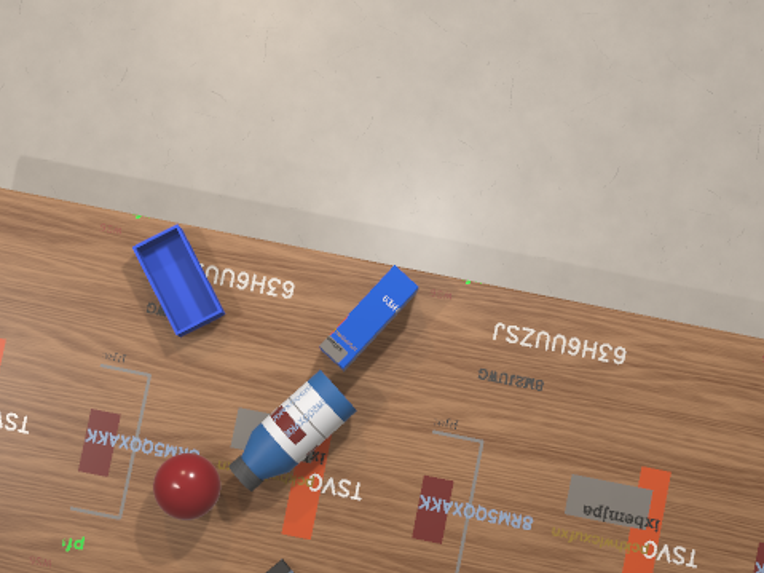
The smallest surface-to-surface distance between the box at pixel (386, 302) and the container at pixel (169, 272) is 9.0 cm.
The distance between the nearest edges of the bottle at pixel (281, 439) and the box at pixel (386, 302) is 1.3 cm.
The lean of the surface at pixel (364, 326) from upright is 90 degrees.
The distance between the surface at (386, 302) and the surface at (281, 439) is 14.5 cm.
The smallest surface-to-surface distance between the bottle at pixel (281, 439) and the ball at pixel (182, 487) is 1.1 cm.
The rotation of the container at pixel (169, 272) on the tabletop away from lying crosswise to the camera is 63 degrees.
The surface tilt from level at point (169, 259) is 0 degrees.
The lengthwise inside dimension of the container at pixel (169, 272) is 8.1 cm.
